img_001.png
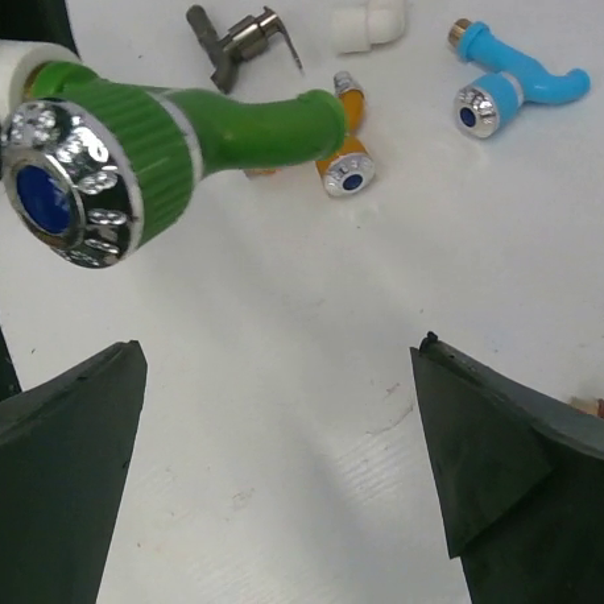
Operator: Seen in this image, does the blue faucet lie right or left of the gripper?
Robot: Right
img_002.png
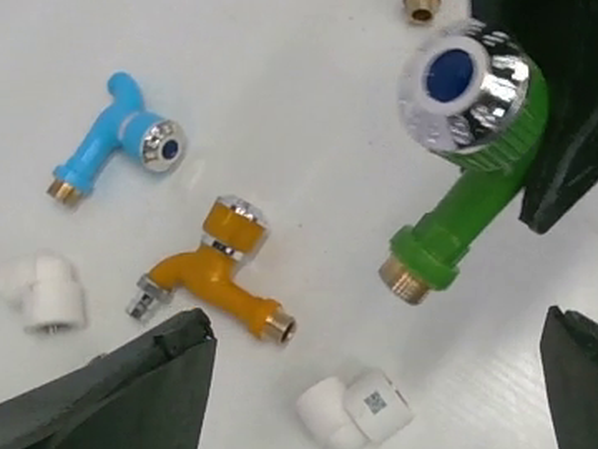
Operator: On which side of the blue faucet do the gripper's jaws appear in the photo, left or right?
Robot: Right
